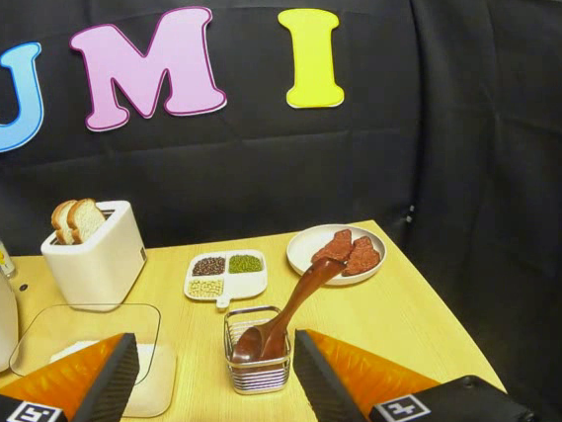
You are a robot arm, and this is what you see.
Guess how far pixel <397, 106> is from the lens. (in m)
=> About 0.840 m.
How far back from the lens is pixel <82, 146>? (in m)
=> About 0.659 m.
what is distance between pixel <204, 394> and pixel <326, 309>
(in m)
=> About 0.250 m.
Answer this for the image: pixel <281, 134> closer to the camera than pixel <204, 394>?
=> No.
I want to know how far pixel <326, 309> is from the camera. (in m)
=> About 0.506 m.
